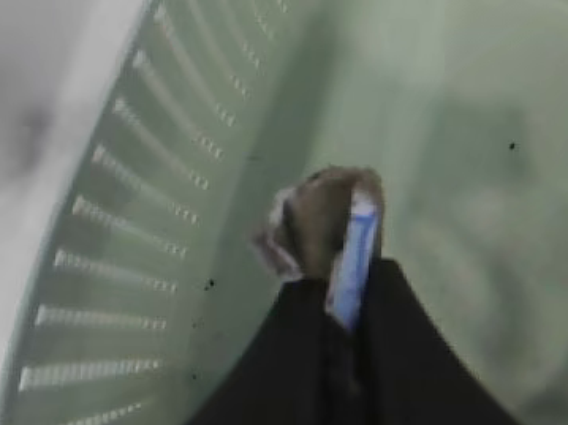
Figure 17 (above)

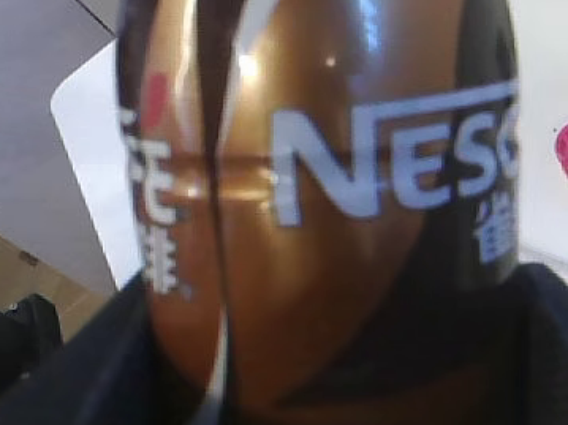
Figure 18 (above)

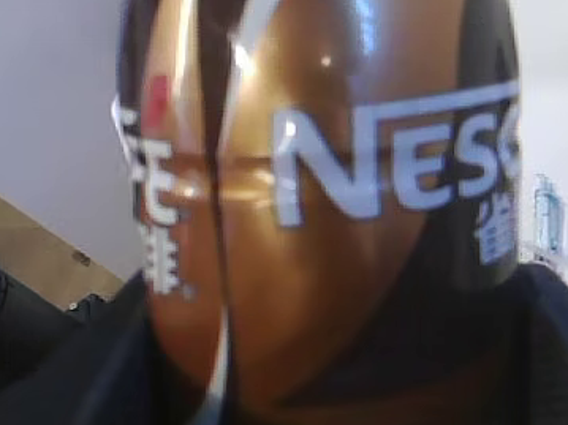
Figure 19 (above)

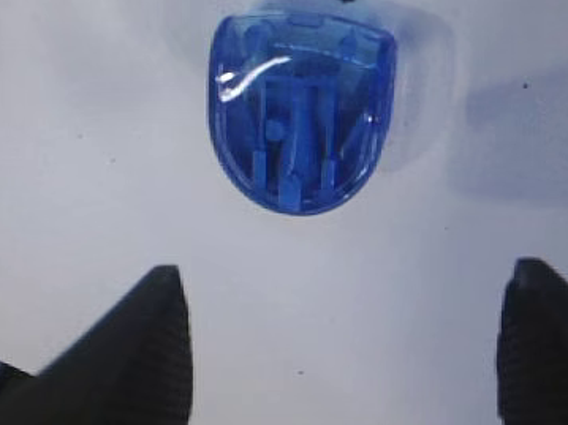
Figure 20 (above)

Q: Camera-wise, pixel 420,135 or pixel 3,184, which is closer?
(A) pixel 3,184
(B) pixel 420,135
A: B
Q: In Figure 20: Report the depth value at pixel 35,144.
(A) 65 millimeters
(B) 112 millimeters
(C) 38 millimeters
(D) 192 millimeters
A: D
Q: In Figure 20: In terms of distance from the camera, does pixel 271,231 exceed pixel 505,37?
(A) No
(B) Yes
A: B
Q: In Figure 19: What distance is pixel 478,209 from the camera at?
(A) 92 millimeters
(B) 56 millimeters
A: A
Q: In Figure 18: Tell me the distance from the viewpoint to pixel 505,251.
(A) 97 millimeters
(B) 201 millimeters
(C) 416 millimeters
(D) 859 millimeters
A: A
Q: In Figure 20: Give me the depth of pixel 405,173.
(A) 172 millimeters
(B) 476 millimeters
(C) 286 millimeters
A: A
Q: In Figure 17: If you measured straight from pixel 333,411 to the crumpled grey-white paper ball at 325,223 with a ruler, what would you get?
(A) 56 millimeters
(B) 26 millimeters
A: B
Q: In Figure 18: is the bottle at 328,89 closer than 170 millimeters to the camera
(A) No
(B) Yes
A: B
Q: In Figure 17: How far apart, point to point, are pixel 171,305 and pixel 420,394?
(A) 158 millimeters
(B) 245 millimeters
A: A
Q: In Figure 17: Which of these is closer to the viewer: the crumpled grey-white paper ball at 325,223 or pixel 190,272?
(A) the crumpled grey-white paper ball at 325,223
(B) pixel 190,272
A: A
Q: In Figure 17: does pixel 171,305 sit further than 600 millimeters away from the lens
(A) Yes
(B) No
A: B
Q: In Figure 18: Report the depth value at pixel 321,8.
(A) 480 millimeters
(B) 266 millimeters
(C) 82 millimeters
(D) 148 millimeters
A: C
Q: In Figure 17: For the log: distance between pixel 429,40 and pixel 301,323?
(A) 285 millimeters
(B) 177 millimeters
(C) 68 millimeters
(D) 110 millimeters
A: B
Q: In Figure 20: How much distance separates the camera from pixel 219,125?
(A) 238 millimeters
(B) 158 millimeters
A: B
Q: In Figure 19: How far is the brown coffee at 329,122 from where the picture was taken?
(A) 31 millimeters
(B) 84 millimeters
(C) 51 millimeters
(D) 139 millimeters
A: B
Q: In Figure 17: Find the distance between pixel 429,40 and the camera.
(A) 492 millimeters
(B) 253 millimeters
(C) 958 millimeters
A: B
